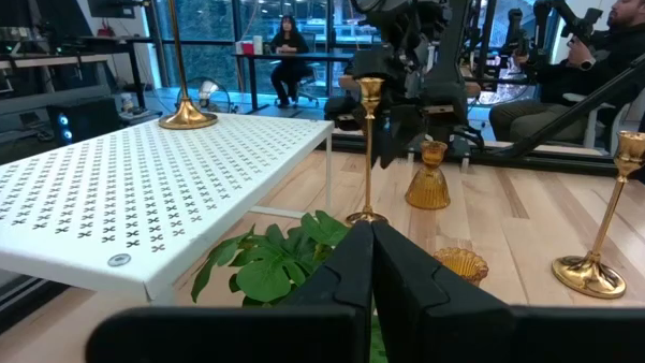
Aligning the claw with the brass cup at (460, 260) in the tool frame takes 8cm to the right and 9cm down.
Measured left/right from the fingertips, the potted plant sits 5cm to the left.
The separation between the fingertips and the tall holder at (582, 273) measures 37cm.
In the pointing direction, the distance still to close between the jaws and the potted plant is 7cm.
Along the camera's viewing axis, the brass cup at (460, 260) is 25cm out.
